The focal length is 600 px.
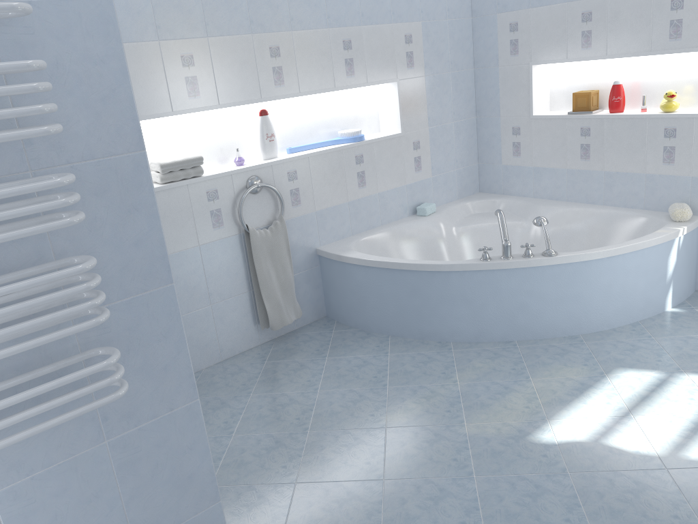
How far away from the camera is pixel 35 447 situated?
4.49ft

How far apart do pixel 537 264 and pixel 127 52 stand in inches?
86.0

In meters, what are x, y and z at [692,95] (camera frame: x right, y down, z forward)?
(1.94, -0.94, 3.41)

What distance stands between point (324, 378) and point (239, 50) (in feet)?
5.61

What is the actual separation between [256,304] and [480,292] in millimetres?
1218

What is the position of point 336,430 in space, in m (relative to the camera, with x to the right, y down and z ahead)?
(-0.05, 0.72, 2.58)

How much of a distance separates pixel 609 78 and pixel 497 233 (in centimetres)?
117

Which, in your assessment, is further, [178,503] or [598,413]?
[598,413]

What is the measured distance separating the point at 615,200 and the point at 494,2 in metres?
1.52

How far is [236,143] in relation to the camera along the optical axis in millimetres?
3367

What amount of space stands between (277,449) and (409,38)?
2633 mm

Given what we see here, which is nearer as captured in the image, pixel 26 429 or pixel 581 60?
pixel 26 429

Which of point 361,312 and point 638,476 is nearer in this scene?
point 638,476

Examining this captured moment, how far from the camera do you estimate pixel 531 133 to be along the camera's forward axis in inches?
159

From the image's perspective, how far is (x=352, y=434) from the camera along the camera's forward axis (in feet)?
8.33

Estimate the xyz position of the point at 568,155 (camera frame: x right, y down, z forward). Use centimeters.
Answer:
(141, -69, 388)

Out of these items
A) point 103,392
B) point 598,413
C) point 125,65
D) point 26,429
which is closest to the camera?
point 26,429

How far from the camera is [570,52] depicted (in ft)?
12.1

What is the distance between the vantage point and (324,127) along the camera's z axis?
12.3ft

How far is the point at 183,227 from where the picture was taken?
3045mm

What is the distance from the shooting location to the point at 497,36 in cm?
403

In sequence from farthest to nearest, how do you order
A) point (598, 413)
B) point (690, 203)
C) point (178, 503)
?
point (690, 203)
point (598, 413)
point (178, 503)

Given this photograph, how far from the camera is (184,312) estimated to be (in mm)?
3130
